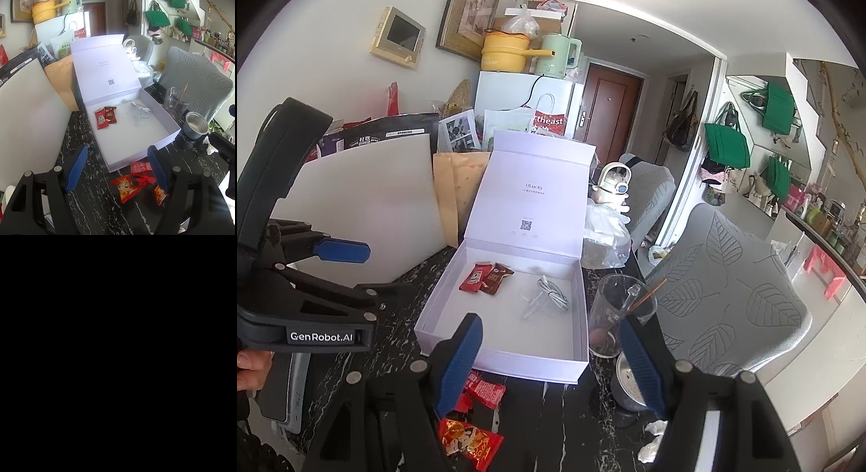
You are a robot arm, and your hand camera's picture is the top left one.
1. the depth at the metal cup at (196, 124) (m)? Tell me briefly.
Roughly 0.336 m from the viewpoint.
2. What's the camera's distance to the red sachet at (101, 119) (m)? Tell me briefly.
Around 0.366 m.
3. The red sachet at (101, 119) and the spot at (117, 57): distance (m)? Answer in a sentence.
They're about 0.258 m apart.
